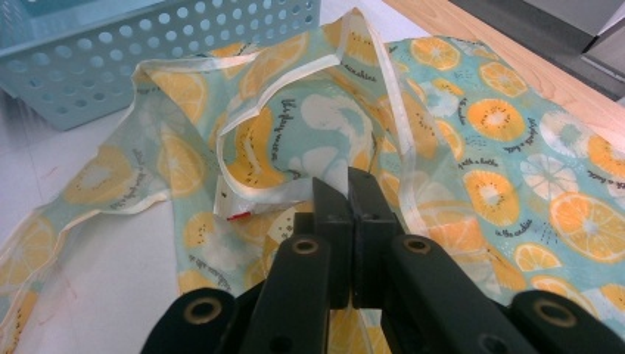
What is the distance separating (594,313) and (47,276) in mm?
350

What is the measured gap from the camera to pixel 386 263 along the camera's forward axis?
7.4 centimetres

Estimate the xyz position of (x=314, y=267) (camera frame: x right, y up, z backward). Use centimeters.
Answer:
(0.1, -1.9, -6.5)

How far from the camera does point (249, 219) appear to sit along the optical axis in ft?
0.732

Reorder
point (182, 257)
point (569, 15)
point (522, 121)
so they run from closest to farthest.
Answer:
point (182, 257) → point (522, 121) → point (569, 15)

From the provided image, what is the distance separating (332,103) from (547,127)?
0.737 feet

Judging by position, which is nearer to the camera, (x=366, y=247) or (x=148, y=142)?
(x=366, y=247)

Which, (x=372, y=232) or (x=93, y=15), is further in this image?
(x=93, y=15)

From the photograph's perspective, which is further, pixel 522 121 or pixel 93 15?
pixel 93 15

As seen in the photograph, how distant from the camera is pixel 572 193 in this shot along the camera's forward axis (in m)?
0.237

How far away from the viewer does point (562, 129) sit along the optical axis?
26.6cm

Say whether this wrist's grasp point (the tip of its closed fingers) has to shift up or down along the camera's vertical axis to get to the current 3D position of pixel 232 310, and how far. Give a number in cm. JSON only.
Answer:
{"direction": "down", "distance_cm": 1.8}

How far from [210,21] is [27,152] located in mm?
187

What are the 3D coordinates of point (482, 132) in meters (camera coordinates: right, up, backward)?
(0.143, 0.037, -0.267)

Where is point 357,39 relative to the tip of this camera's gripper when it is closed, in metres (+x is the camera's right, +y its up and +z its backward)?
(0.009, 0.061, -0.014)

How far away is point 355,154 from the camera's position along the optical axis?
4.93 inches

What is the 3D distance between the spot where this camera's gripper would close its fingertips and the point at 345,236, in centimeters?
3.2

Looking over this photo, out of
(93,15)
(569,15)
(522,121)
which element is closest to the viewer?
(522,121)

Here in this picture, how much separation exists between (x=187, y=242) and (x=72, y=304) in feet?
0.274

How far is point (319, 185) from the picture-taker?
0.370 ft

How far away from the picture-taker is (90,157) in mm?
262

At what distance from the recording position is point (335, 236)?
81 millimetres

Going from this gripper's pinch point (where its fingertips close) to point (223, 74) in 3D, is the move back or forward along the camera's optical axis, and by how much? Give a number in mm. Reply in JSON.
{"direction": "forward", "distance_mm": 77}

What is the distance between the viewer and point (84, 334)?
7.59 inches

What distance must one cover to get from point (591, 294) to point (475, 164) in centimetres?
10.9

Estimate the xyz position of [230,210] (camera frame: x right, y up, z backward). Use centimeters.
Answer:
(-5.6, -2.3, -22.0)

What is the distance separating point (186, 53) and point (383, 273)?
0.898 ft
